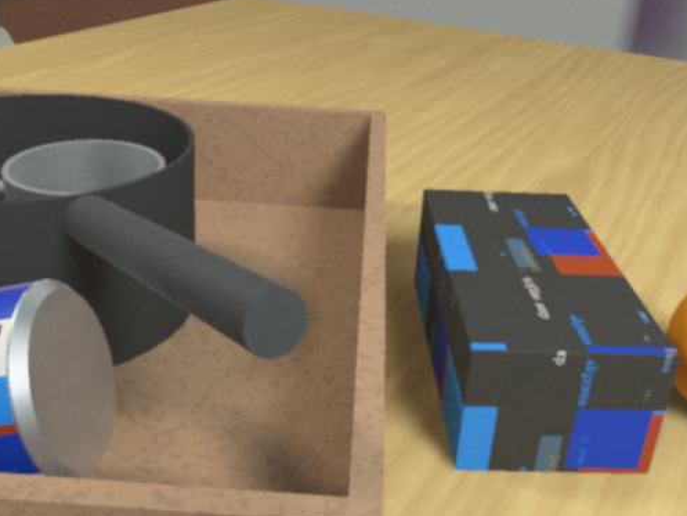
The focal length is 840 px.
Is the distance from the camera to the surface at x=311, y=299 greater than the distance to the box at pixel x=537, y=338? Yes
From the camera's viewpoint, is the pot at pixel x=49, y=230 closer in than the surface at x=538, y=64? Yes
What's the z-distance of the surface at x=159, y=133 from the camera (inches)? About 19.4 in from the camera.
Which of the surface at x=151, y=453 and the surface at x=40, y=464 is the camera farther from? I think the surface at x=151, y=453.
Tell me if the surface at x=282, y=90 is nearer to the camera than 20 in. No
Depth estimate for the surface at x=221, y=382, please. (Unit: inches) I'd say 16.2 in.
Length of the straight line joining the pot at pixel x=49, y=230 and the box at pixel x=537, y=338 (inches)? The distance is about 8.5 in.
